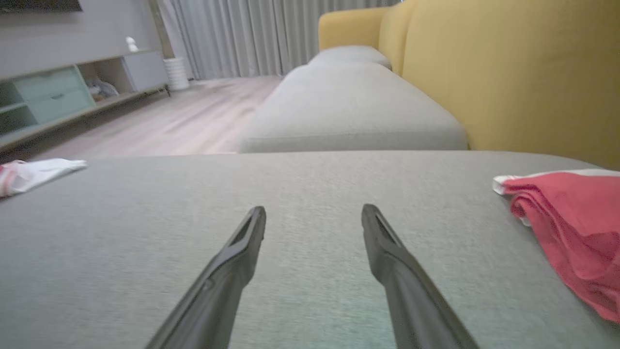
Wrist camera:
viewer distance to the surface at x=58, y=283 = 7 inches.
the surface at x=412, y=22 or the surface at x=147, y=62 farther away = The surface at x=147, y=62.
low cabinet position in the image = x=58, y=92
